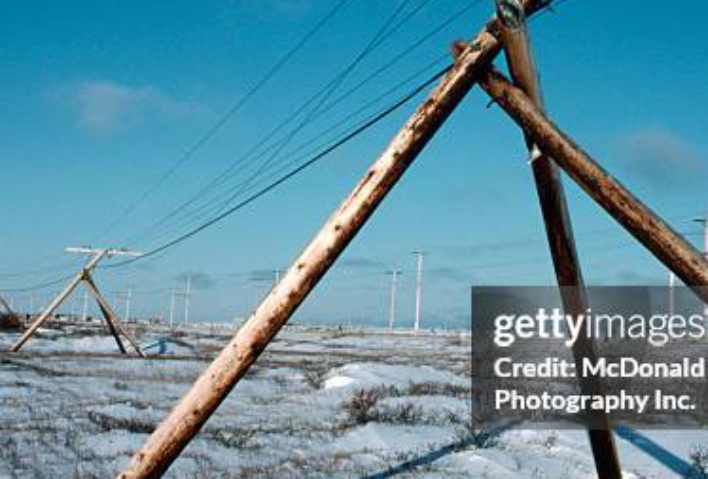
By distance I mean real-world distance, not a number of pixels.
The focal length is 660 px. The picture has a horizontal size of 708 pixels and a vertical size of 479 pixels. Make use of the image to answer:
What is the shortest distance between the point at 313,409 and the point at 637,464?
208 inches

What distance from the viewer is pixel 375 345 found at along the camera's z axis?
40848 millimetres

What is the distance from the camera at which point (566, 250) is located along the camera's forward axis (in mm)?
4989

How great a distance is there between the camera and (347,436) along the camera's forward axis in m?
7.93

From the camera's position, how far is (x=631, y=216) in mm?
3544

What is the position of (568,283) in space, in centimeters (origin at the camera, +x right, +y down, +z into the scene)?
(164, 33, 502)

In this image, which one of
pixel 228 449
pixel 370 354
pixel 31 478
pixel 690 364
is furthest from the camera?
pixel 370 354

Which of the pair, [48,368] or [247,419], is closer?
[247,419]

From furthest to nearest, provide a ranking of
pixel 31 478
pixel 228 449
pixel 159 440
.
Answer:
pixel 228 449 > pixel 31 478 > pixel 159 440

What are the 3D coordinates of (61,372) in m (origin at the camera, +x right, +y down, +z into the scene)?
(-6.50, 2.95, 14.92)

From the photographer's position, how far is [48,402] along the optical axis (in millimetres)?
10133

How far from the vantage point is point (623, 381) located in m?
11.6

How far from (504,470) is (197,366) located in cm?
1383

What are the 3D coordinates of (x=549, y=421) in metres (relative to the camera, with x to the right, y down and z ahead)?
(2.72, 2.52, 9.16)

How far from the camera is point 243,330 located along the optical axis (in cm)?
399

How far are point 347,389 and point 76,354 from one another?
1148 cm

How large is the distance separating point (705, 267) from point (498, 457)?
3.79 meters

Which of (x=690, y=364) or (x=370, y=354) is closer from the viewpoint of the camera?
(x=690, y=364)

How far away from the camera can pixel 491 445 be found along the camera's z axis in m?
7.18

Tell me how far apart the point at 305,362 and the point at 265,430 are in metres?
12.8

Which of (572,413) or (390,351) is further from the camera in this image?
(390,351)

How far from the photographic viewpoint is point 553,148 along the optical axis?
3833mm

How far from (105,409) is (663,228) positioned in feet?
27.4
